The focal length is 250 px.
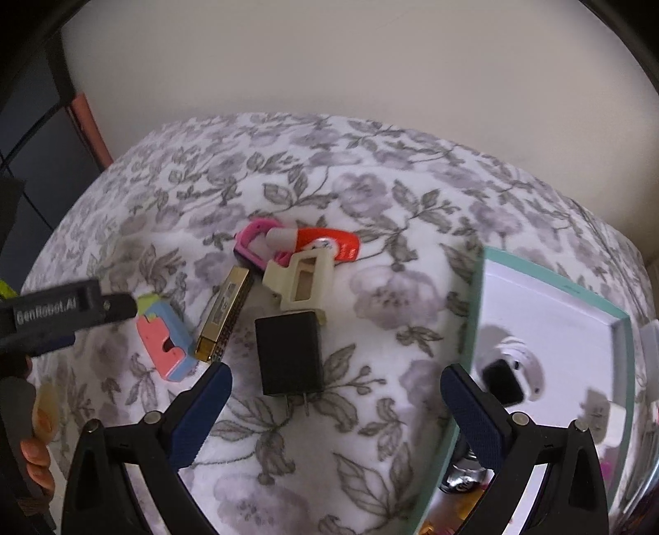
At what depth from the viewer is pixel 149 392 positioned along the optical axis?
165 mm

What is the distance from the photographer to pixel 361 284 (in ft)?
0.677

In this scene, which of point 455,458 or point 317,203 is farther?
point 317,203

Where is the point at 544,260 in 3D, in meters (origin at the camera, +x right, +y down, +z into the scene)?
(0.232, -0.033, 0.208)

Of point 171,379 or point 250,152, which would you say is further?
point 250,152

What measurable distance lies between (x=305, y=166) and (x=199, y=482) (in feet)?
1.151

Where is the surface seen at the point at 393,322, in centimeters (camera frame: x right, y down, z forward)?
(4.5, 2.5, 18.9)

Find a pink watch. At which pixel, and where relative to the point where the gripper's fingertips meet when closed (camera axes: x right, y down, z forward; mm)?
(253, 243), offset (-79, -82, 106)

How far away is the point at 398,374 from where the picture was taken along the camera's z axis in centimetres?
17.0

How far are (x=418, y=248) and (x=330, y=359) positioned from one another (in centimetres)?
12.6

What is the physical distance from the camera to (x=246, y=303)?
0.667ft

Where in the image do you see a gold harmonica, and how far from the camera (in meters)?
[224,315], 0.178 meters

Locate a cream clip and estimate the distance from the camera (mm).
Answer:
(302, 282), 184 mm

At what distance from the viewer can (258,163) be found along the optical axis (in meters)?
0.309

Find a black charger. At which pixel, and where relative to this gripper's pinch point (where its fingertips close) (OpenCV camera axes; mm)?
(290,353), offset (-28, 3, 24)

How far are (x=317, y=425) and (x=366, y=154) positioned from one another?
1.024 ft

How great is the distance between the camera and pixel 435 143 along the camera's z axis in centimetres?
31.5

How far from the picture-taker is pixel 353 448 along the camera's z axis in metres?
0.146

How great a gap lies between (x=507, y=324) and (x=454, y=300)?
0.177 ft

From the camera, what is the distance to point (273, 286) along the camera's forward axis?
7.08 inches

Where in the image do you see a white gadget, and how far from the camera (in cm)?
(514, 367), 12.8 cm

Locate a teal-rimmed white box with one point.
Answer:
[618,329]

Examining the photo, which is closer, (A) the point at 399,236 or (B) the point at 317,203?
(A) the point at 399,236
